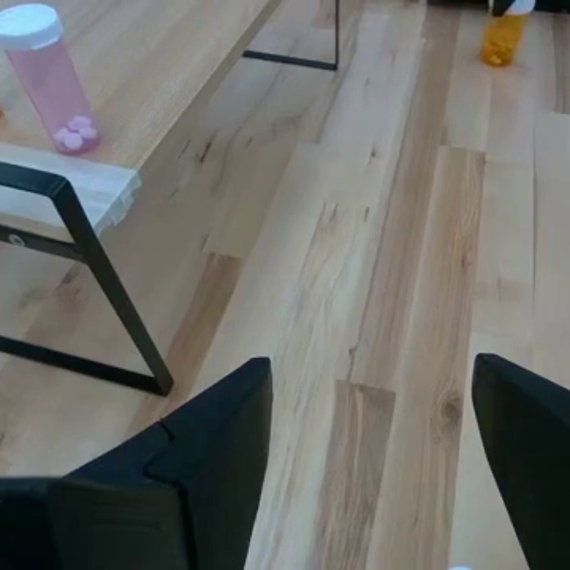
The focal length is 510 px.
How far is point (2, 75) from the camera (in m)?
0.292
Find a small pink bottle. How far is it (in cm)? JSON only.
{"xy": [26, 26], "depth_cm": 20.7}
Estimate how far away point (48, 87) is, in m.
0.228
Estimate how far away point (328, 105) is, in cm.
52.4
